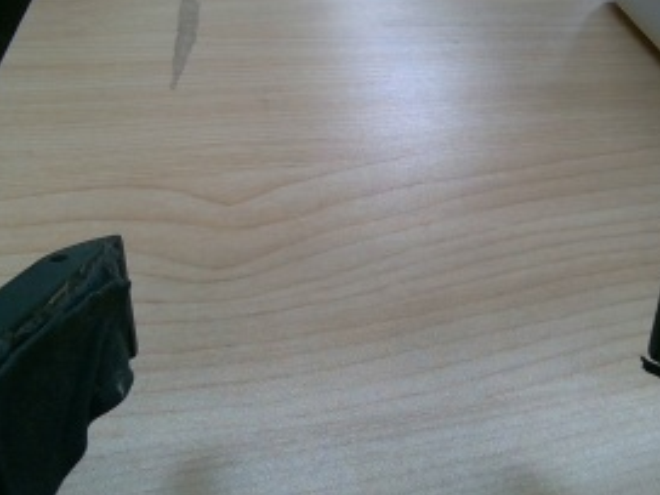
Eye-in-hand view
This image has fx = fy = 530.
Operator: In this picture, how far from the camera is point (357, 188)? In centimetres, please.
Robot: The depth is 16.8 cm.
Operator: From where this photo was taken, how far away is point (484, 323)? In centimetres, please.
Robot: It's 13.6 cm away.
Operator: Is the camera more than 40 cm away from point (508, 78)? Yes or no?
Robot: No.
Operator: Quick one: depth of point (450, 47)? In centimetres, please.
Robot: 22.5 cm, roughly.
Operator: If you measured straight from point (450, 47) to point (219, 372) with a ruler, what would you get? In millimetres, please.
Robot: It's about 171 mm.
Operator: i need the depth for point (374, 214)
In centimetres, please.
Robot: Somewhere near 16.1 cm.
